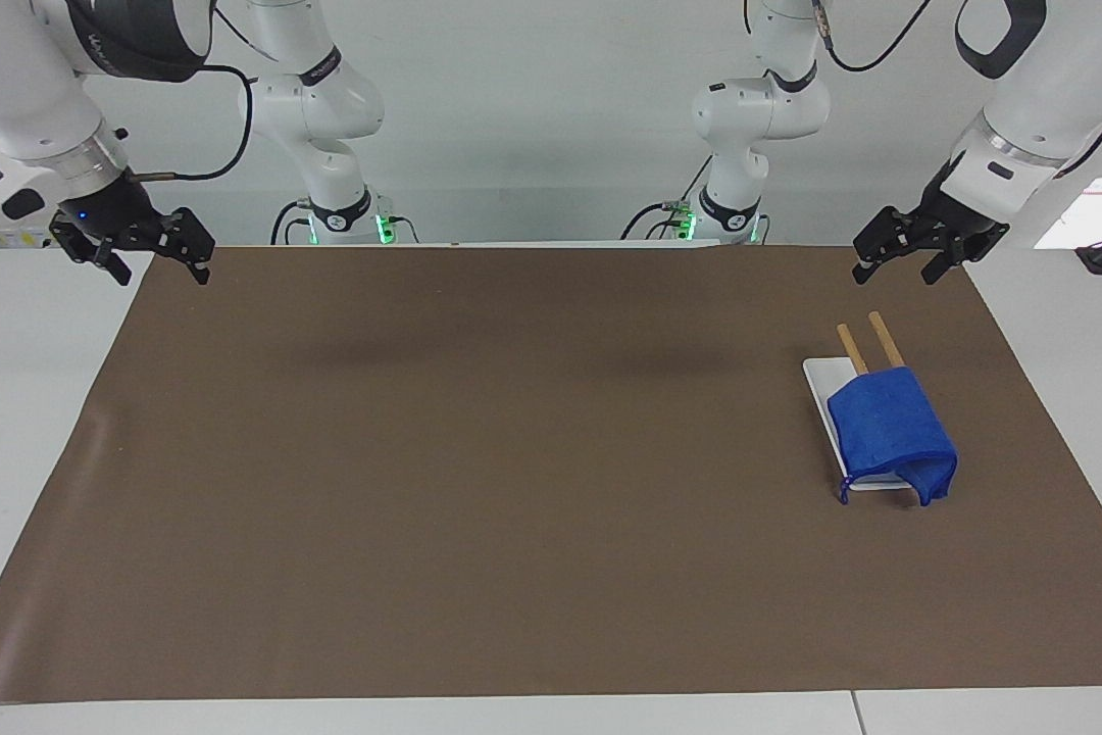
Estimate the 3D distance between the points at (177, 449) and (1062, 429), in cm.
142.3
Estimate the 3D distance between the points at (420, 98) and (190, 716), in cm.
144.0
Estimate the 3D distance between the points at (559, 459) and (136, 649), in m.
0.615
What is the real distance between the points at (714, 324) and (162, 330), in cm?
98.8
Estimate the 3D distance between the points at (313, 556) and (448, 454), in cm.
23.8
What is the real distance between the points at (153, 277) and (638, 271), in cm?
91.9
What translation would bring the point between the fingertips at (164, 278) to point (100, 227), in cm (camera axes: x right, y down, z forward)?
1.2, -3.2, -12.6
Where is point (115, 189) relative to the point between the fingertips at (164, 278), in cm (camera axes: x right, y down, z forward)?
3.9, -6.5, -14.3
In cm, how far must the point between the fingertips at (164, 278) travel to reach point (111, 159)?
19.1
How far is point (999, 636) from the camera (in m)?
0.838
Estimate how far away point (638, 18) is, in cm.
149.7
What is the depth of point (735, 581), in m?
0.871
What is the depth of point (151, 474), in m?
0.946
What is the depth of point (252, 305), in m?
1.146
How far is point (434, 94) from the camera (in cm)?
162.7
